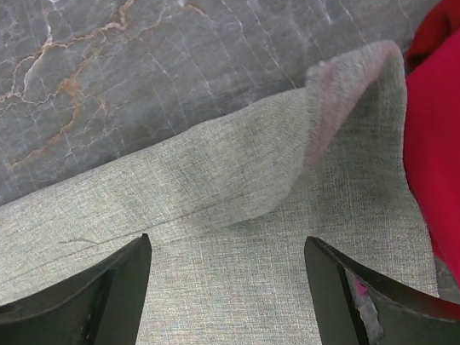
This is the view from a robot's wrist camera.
the red cloth near (456, 117) from gripper fingertips (cm) = 9.9
